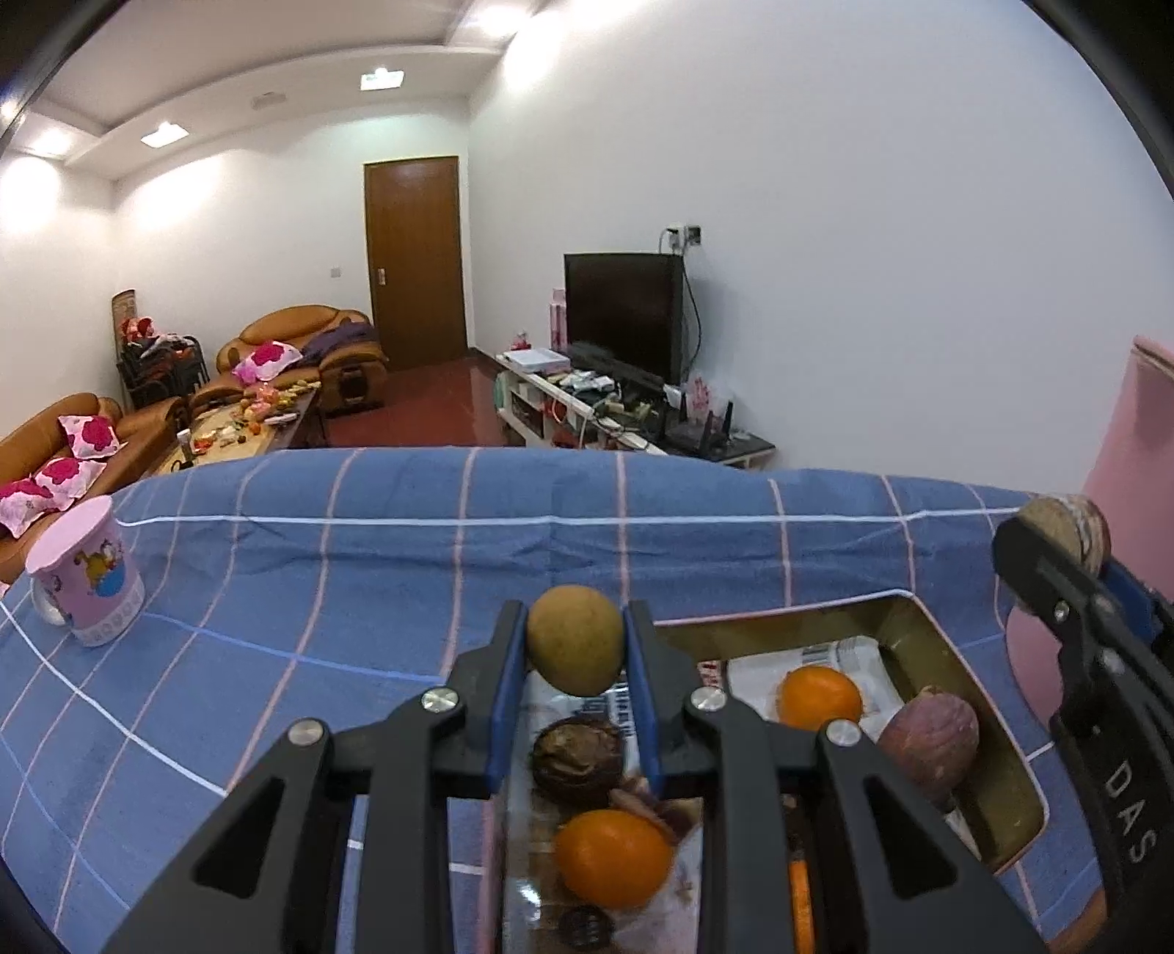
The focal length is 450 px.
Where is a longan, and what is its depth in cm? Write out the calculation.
Location: (575, 638)
Edges: (575, 584), (575, 696)
Span in the image = 696 - 584 = 112 px
Actual span ≈ 2.8 cm
Depth = focal length * actual span / span in the image = 450 * 2.8 / 112 = 11.2 cm
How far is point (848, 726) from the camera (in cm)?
6.4
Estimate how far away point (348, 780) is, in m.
0.061
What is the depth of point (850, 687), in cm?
15.3
